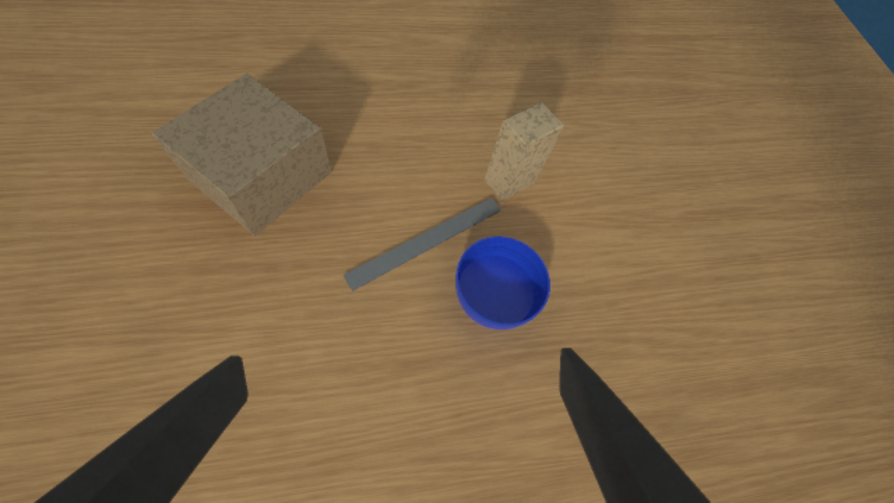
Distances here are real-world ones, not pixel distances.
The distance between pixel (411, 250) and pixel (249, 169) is 131 millimeters.
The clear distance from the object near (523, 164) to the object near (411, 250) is 7 millimeters.
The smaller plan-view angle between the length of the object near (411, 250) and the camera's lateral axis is 33 degrees.
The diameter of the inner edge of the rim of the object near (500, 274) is 68 millimeters.
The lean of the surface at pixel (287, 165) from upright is 0 degrees.
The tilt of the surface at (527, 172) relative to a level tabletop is 90 degrees.
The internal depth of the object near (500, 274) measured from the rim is 24 millimeters.
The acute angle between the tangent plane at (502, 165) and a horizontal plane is 90 degrees.
